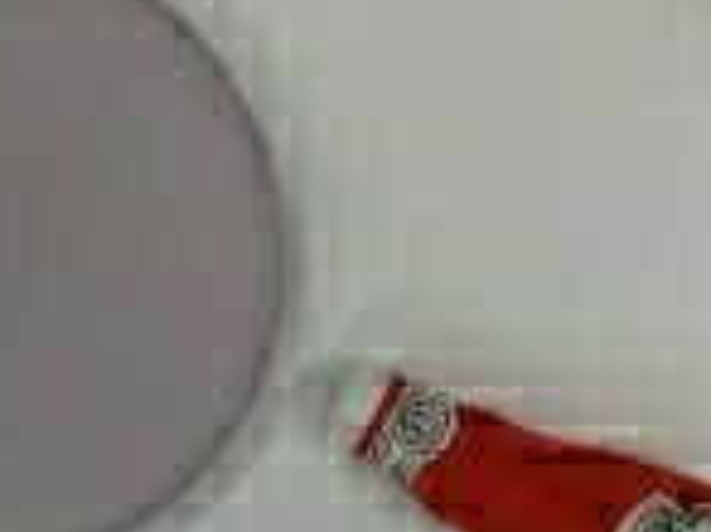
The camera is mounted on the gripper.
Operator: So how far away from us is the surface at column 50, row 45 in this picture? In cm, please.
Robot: 55.8 centimetres.
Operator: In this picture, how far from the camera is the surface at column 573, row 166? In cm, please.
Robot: The depth is 58.5 centimetres.
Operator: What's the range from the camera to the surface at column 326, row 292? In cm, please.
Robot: Approximately 56.7 centimetres.
